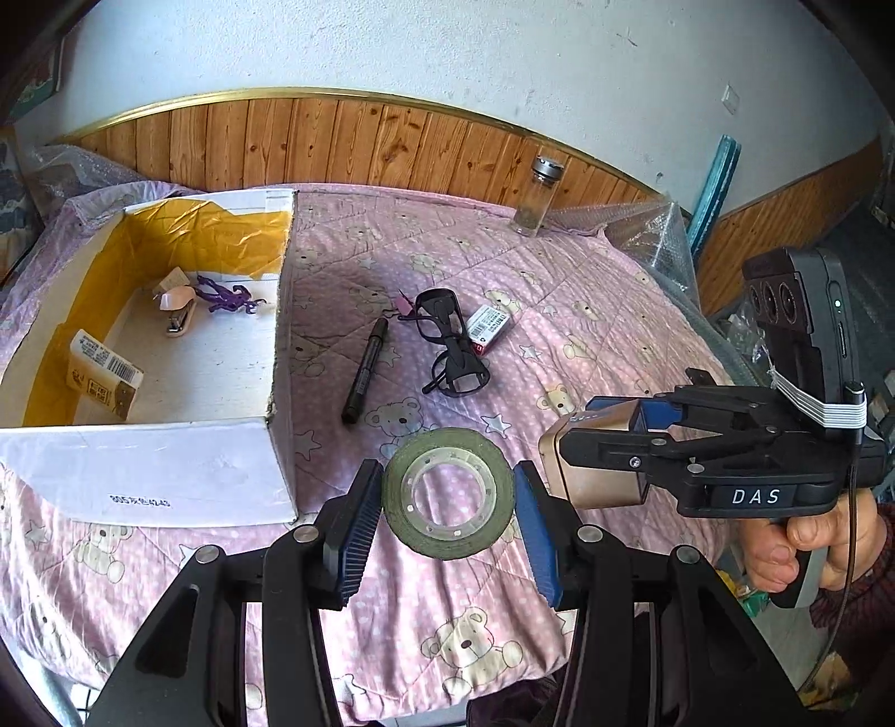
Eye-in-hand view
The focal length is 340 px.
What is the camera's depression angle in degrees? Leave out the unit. 42
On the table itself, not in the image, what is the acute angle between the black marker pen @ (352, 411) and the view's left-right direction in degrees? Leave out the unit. 85
